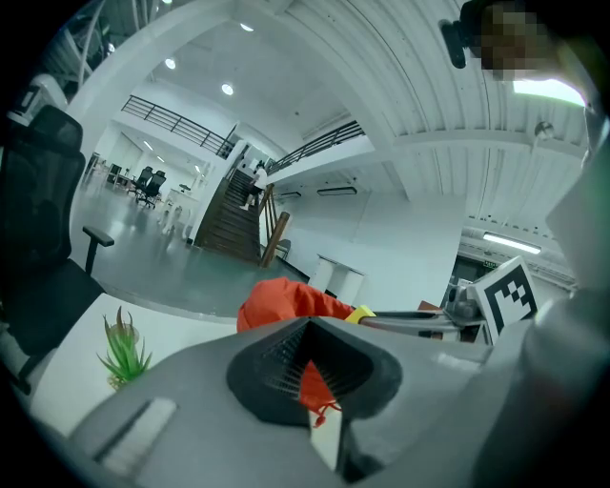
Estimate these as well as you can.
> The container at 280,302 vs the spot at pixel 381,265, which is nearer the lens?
Going with the container at 280,302.
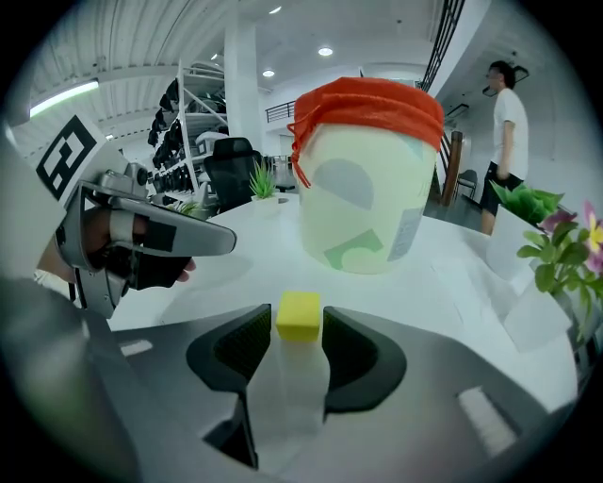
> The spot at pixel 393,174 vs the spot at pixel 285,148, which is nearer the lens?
Going with the spot at pixel 393,174.
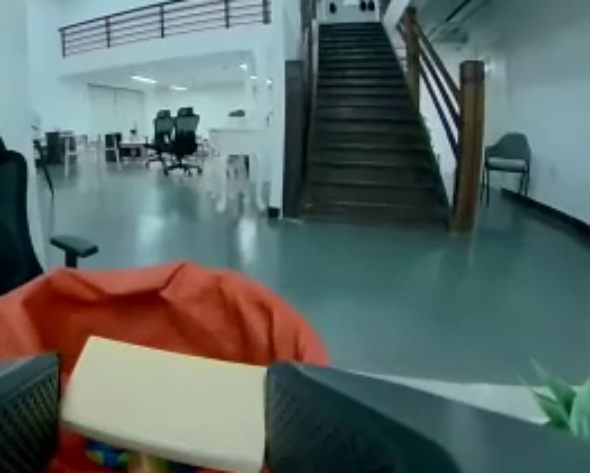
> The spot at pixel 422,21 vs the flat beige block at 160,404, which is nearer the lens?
Going with the flat beige block at 160,404.
